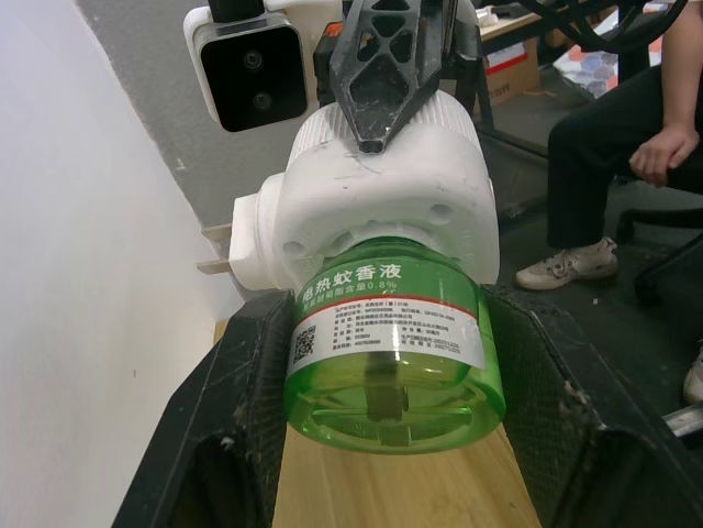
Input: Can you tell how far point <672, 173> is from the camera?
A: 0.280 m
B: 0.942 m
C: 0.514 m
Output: B
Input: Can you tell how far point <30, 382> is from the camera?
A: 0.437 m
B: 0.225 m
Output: B
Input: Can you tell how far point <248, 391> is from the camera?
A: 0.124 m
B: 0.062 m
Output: B
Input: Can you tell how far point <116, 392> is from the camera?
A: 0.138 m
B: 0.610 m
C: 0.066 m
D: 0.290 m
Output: D
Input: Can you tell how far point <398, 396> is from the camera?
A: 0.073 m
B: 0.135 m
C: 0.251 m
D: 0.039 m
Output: A
